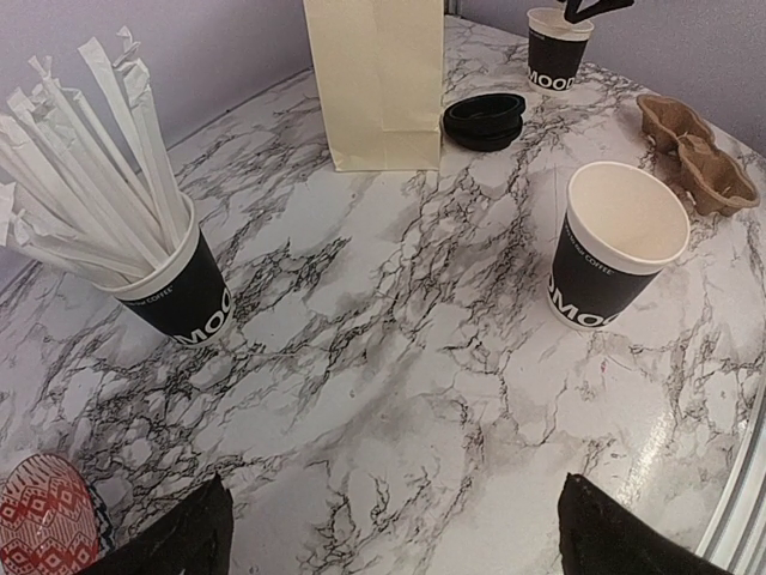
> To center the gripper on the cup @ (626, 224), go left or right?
Right.
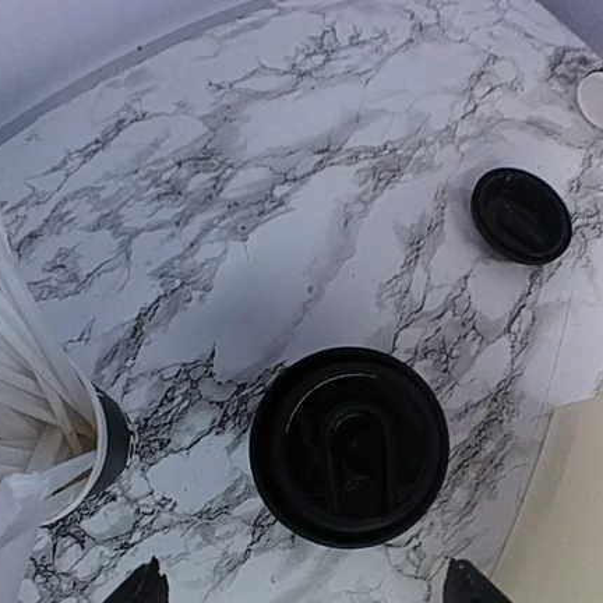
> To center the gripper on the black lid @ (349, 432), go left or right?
Right.
